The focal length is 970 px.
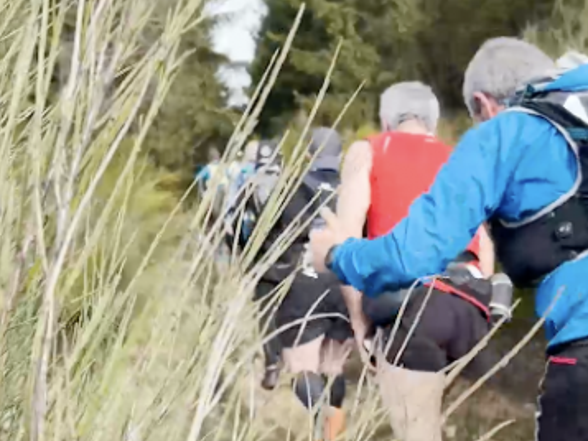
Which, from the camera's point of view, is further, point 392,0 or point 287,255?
point 392,0

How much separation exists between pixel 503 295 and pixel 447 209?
1271 millimetres

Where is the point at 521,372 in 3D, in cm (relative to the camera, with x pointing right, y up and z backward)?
(130, -87, -544)

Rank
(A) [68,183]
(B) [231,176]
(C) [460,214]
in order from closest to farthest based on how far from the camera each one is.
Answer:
(A) [68,183]
(B) [231,176]
(C) [460,214]

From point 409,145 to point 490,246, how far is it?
442 millimetres

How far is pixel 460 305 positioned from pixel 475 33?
1060 cm

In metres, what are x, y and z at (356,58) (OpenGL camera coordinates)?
(1.22, 3.14, -18.79)

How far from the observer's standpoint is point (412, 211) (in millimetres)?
1793

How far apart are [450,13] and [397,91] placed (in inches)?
448

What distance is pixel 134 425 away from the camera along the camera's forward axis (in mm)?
835

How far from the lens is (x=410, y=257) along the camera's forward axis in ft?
5.72

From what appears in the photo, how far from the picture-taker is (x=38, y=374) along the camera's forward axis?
0.59m

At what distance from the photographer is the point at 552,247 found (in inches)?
70.3

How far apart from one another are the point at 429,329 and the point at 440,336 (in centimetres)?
5

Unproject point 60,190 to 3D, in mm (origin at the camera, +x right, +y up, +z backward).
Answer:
(-144, 19, -613)

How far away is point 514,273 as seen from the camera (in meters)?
1.87

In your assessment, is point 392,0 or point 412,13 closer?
point 412,13

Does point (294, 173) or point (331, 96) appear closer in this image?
point (294, 173)

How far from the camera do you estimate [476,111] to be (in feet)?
7.65

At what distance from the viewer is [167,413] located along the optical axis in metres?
0.90

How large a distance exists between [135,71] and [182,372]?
0.30 meters

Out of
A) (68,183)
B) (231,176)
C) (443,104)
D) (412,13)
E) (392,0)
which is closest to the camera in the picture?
(68,183)

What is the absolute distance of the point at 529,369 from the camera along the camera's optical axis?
5.46 m
